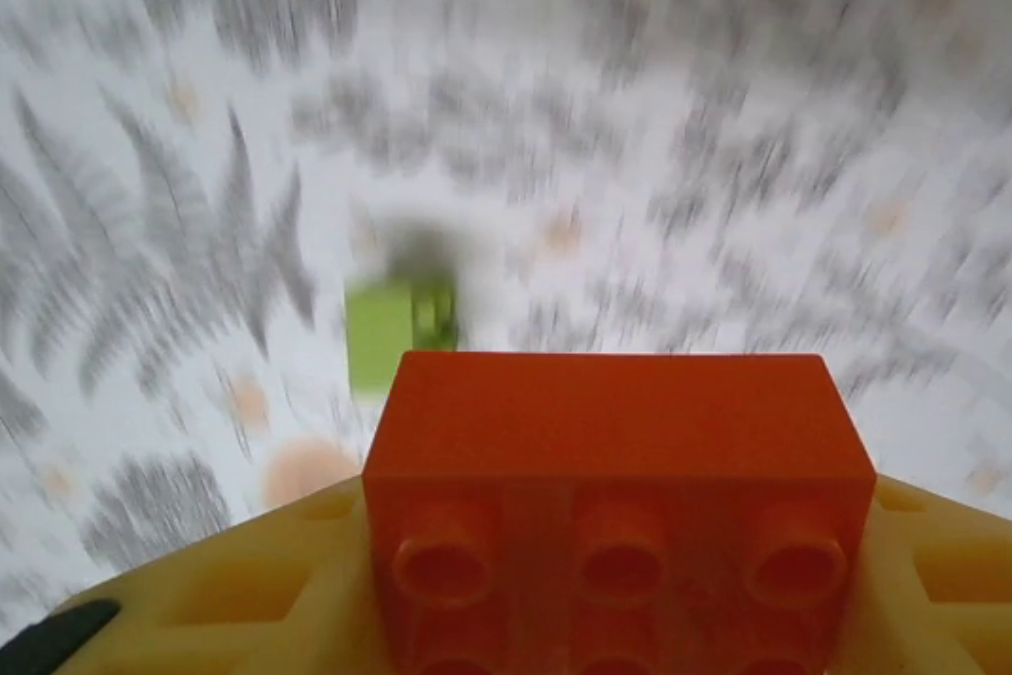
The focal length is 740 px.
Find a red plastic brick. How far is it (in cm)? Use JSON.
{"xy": [608, 519], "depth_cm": 7.0}
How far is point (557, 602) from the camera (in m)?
0.075
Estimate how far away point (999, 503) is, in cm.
23.0
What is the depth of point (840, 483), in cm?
7.1
